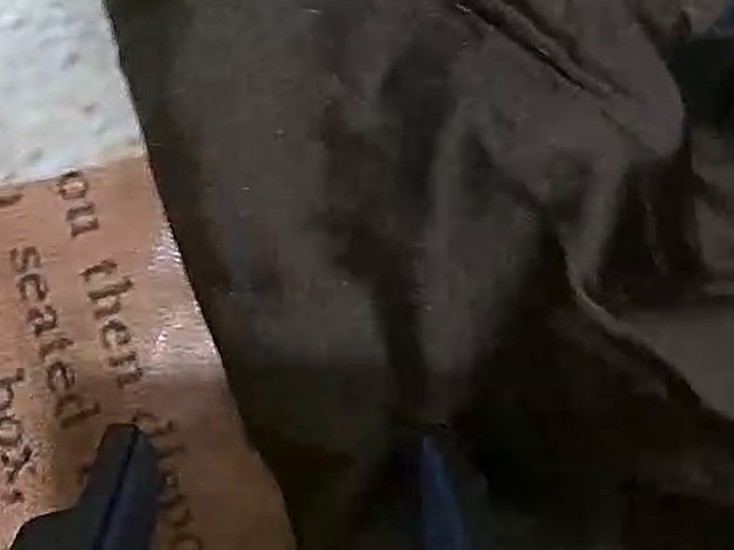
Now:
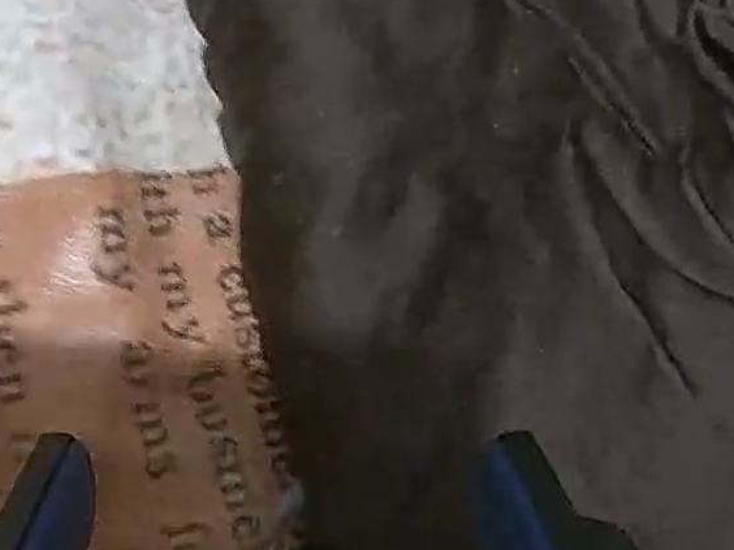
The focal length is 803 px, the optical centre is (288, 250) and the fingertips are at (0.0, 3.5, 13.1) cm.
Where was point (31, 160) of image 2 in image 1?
[121, 142]
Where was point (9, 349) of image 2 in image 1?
[121, 329]
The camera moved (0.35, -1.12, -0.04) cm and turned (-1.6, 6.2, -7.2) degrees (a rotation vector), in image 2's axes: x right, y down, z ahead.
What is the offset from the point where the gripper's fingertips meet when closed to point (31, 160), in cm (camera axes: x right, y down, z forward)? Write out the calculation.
Match in image 1: (121, 142)
Lens distortion: small
Without the rotation = (121, 142) rotated by (1.6, -6.2, 7.2) degrees = (44, 89)
Shift in y = 89 - 160 = -71 px
Pixels from centre = 89 - 250 = -161 px
Depth = (focal length * move down - pixels from centre * move ahead) / shift = (803 * (-1.12) - (-161) * (-0.04)) / (-71) = (-899.36 - 6.44) / (-71) = -905.8 / (-71) = 12.8 cm
Right of the camera ≈ -4.2 cm
Down from the camera ≈ -1.5 cm
Offset = (right, down, depth) - fingertips = (-4.2, -1.5, 12.8) - (0.0, 3.5, 13.1) = (-4.2, -5.0, -0.3) cm
If I closed now, would that point be between the fingertips? no
